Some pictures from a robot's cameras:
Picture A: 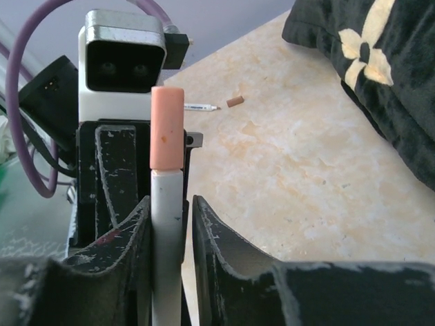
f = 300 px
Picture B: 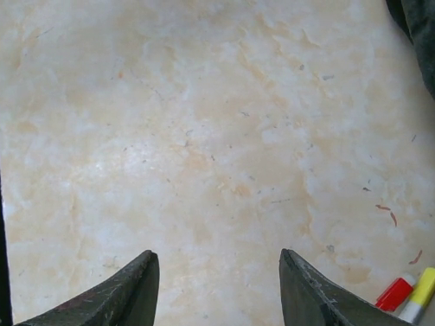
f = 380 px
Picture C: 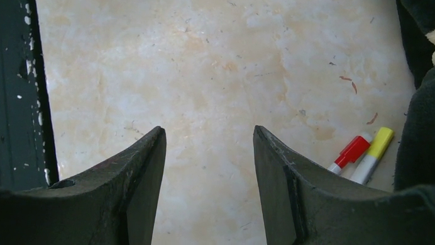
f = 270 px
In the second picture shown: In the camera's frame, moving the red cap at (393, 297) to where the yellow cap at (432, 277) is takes 3 cm right, 1 cm up and 0 cm forward.
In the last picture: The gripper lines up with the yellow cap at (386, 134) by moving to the right.
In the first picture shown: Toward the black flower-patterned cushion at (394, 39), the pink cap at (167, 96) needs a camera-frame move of 22 cm right, 10 cm up and 18 cm forward.
